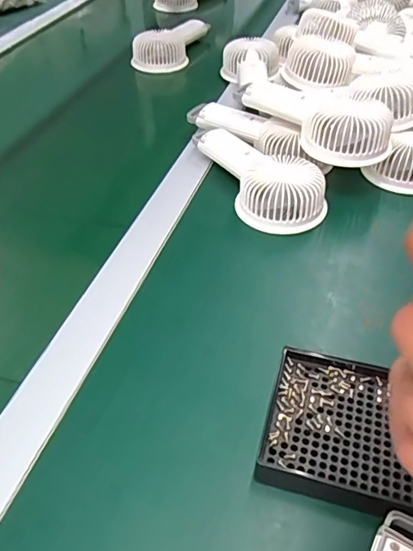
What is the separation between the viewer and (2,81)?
1.035 meters

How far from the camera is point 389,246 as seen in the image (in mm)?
451

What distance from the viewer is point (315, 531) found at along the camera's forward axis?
0.279m

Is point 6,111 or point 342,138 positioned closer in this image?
point 342,138

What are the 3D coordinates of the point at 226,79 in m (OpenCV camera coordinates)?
(0.030, -0.286, 0.703)

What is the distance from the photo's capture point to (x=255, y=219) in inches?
18.40

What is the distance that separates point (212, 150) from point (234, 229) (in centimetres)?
11.1

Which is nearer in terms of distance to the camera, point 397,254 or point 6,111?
point 397,254

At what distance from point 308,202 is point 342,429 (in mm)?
227

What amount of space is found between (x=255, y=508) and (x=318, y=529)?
37mm

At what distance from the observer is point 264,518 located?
285 millimetres

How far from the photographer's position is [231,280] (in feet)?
1.358

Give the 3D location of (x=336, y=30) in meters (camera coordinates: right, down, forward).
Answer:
(0.168, -0.318, 0.625)

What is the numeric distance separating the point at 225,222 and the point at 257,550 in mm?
286

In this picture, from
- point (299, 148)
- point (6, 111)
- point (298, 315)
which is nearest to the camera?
point (298, 315)

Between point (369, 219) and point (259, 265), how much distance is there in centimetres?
13.5

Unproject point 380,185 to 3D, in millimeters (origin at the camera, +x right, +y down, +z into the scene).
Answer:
(183, -95, 511)

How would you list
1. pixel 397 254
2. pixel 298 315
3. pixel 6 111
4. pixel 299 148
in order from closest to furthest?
pixel 298 315 → pixel 397 254 → pixel 299 148 → pixel 6 111

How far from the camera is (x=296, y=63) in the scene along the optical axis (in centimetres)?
57.2

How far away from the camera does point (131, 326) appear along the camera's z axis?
383mm

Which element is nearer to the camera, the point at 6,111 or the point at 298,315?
the point at 298,315

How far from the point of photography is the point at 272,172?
1.530 ft
